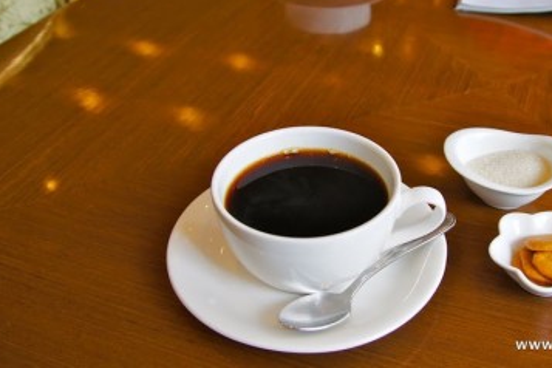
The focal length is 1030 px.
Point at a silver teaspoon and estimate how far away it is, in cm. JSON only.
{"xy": [340, 302], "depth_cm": 54.6}
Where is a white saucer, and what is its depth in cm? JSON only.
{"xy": [263, 302], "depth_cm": 55.4}
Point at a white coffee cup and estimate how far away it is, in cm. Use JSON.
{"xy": [328, 248], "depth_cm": 52.4}
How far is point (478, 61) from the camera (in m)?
0.81
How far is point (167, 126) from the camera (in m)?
0.72
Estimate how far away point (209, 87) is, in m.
0.77
